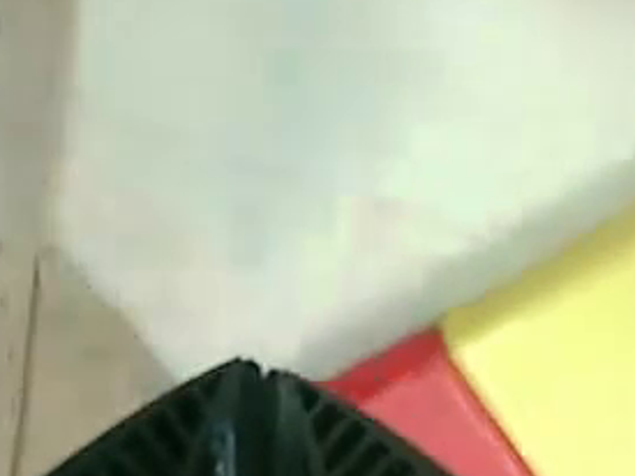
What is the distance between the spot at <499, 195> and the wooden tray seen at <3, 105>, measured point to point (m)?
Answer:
Around 0.061 m.
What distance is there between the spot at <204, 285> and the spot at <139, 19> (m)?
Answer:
Around 0.036 m.
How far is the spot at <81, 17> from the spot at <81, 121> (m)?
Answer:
Around 0.013 m.
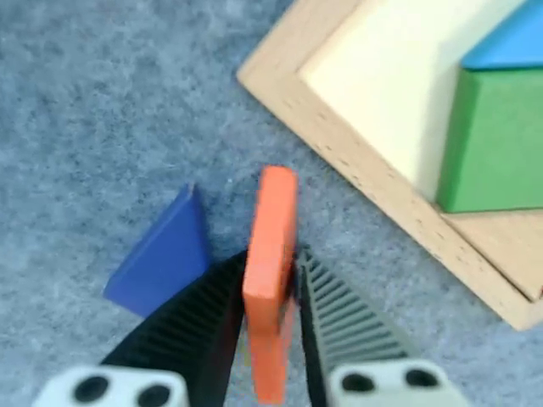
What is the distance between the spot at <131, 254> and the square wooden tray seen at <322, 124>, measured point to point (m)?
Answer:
Around 0.067 m.
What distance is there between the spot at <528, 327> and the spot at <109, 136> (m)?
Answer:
Around 0.138 m.
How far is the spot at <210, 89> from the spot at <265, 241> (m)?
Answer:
Around 0.039 m.
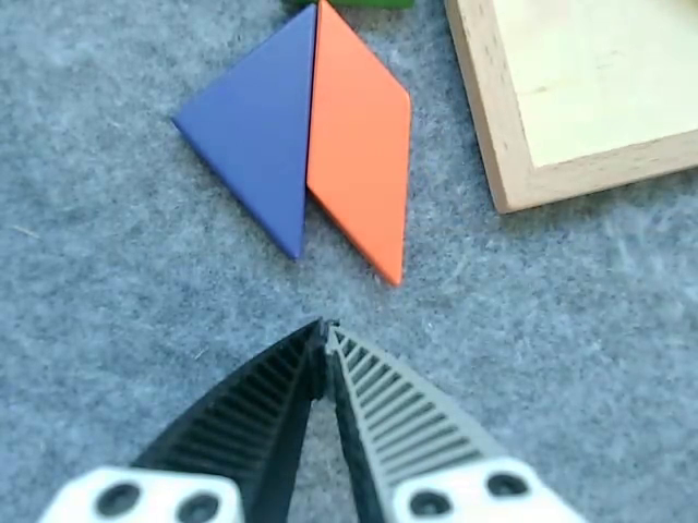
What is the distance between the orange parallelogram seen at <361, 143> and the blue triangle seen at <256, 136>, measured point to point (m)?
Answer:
Around 0.026 m.
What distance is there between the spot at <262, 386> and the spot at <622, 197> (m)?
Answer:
Around 0.108 m.
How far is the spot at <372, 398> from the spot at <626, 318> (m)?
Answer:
Around 0.082 m.
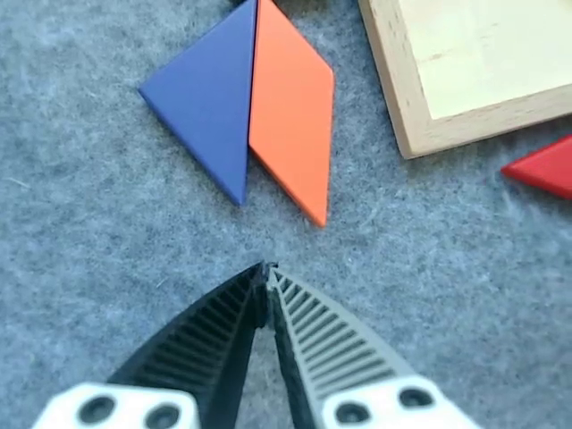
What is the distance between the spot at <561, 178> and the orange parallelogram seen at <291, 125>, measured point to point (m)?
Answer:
Around 0.087 m.
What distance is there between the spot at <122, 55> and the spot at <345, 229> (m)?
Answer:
Around 0.089 m.
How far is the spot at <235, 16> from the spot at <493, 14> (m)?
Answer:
Around 0.086 m.
